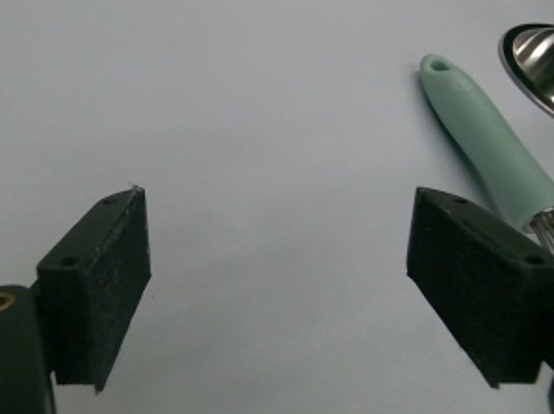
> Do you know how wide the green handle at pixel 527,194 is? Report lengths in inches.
Close to 0.9 inches.
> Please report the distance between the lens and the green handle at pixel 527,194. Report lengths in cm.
About 17.1 centimetres.
